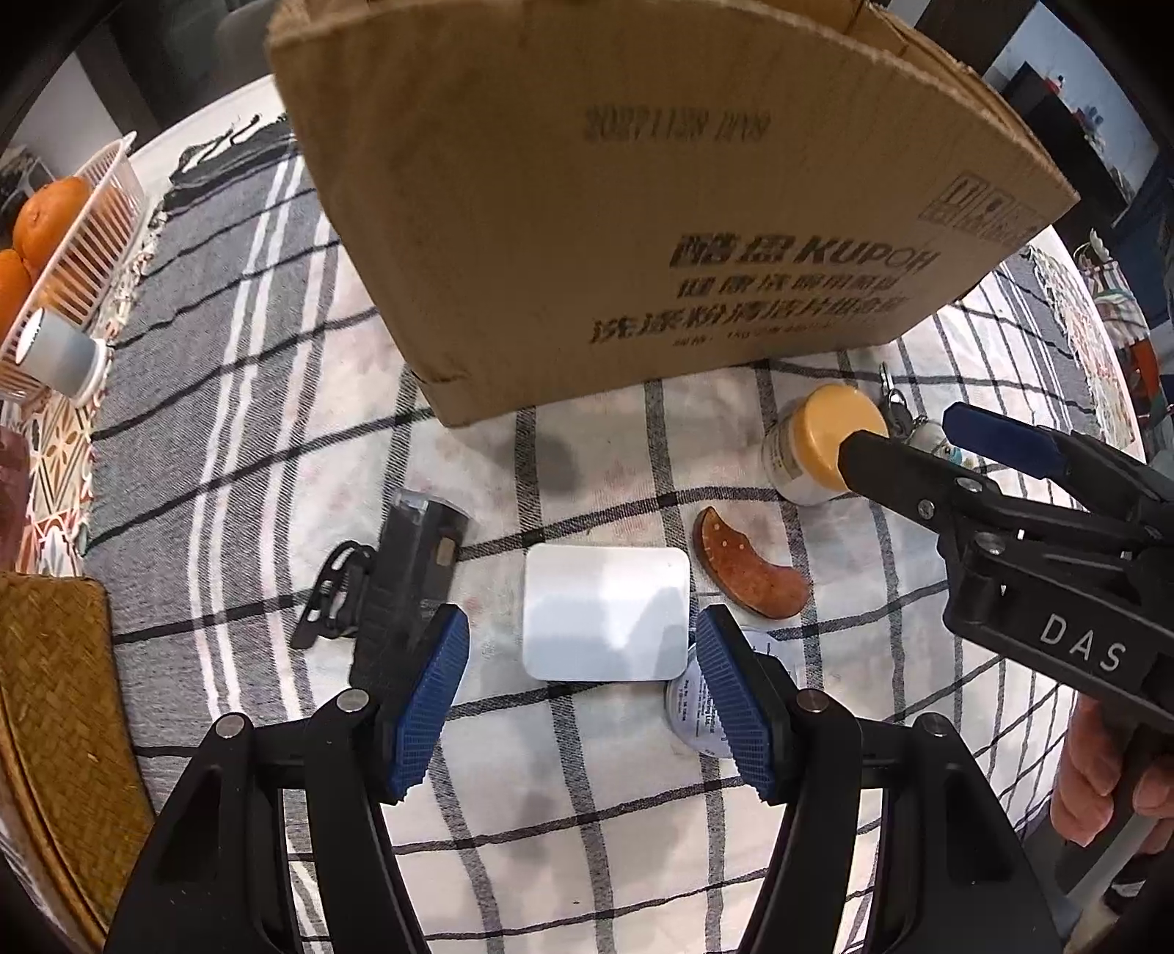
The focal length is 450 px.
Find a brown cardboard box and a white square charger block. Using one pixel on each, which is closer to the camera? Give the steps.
Brown cardboard box: at (569, 197), depth: about 7.0 cm
White square charger block: at (605, 614), depth: about 13.9 cm
Depths: 7.0 < 13.9
Closer: brown cardboard box
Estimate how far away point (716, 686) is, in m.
0.096
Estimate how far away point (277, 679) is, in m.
0.143
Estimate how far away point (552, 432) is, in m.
0.172
